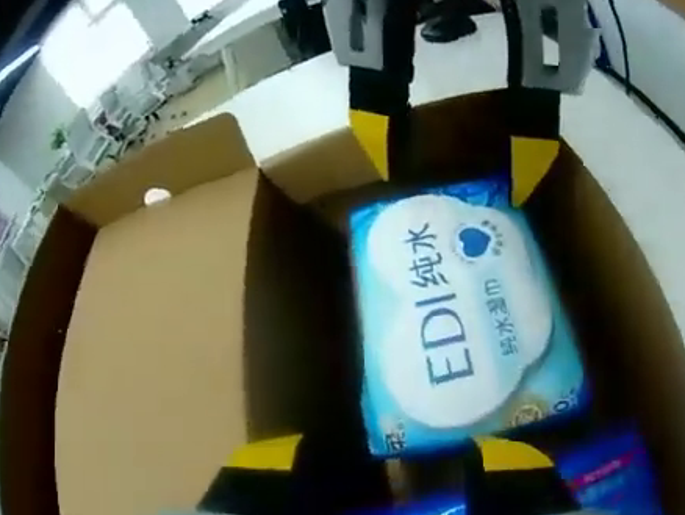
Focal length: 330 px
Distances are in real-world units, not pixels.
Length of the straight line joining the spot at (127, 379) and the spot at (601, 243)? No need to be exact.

22 cm

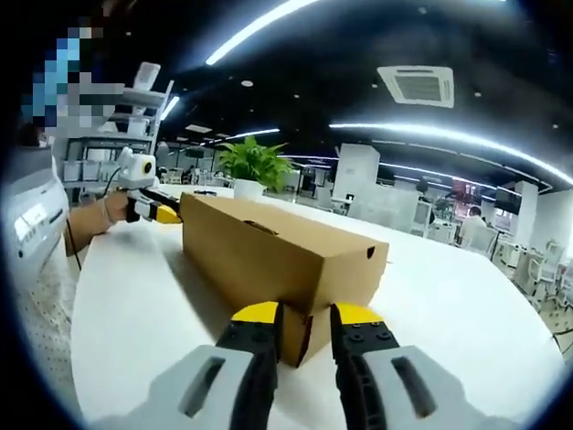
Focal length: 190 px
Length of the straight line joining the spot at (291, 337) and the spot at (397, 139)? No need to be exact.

487 cm

